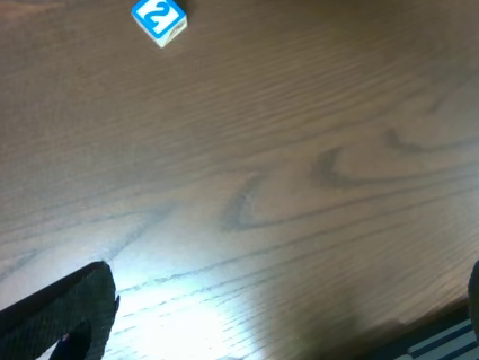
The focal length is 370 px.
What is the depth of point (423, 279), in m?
0.374
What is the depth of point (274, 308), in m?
0.341
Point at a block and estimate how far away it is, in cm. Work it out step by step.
Position in the image: (158, 14)
Endpoints: (144, 31), (175, 2)
Span in the image = sqrt((175 - 144)^2 + (31 - 2)^2) = 42 px
Actual span: about 3.2 cm
Distance from the camera = focal length * actual span / span in the image = 370 * 3.2 / 42 = 28.2 cm
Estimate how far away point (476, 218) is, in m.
0.384
